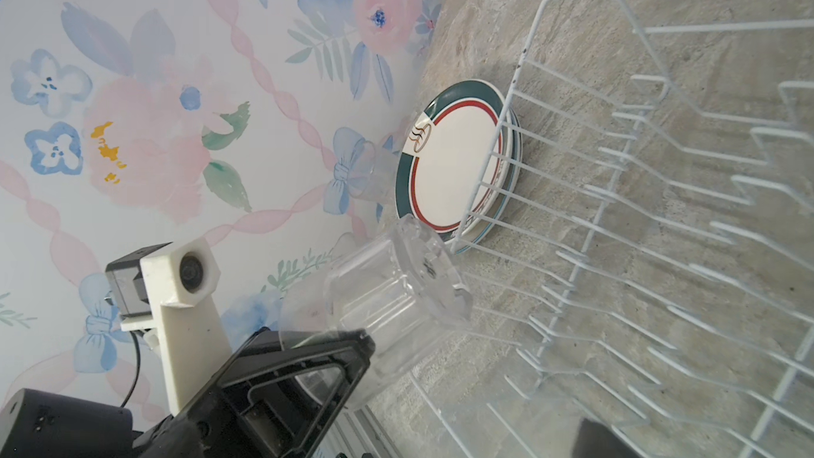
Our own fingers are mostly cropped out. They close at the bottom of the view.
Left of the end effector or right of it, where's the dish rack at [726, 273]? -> Right
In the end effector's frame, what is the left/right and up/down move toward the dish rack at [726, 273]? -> Right 24.3 cm; down 7.1 cm
